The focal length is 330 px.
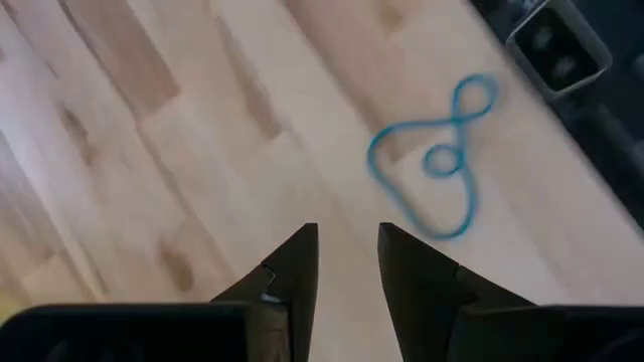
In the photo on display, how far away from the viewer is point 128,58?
224 millimetres

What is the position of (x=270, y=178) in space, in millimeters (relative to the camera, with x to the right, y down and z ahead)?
(-35, -4, 212)

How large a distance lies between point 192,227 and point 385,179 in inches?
5.17

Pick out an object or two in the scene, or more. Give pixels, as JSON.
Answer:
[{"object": "blue rubber band", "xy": [438, 161]}]

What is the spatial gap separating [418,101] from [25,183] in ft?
0.922

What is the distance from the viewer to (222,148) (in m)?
0.215

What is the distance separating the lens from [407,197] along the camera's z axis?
0.201 meters

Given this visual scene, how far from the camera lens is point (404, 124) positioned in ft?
0.660

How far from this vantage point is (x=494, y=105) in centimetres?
19.4

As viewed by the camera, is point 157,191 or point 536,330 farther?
point 157,191

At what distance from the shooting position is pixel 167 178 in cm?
22.0

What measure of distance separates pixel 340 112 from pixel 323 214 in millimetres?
66

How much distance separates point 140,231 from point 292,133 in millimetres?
125

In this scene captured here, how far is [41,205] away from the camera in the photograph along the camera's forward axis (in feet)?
0.761

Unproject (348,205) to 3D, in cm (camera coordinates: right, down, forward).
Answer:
(1.5, 1.4, 20.5)

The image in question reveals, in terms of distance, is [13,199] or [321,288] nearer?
[321,288]

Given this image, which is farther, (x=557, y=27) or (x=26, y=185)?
(x=26, y=185)

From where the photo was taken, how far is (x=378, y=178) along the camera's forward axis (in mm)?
203
